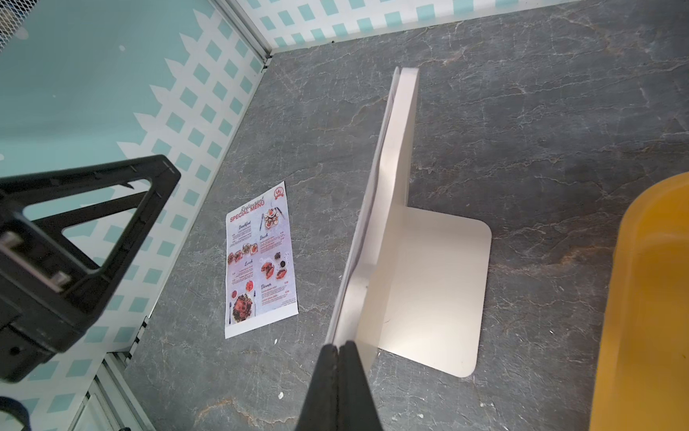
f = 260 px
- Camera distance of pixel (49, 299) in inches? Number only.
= 4.1
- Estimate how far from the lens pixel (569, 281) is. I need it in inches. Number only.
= 9.8
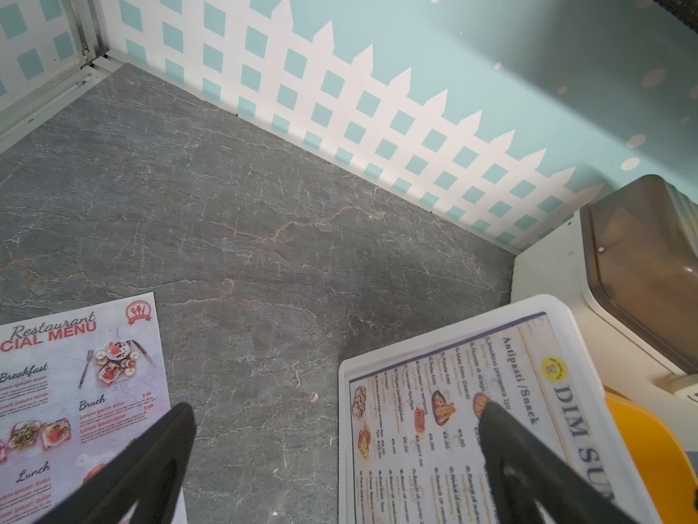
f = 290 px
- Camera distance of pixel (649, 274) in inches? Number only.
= 12.5
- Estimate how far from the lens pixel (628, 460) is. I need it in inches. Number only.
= 5.9
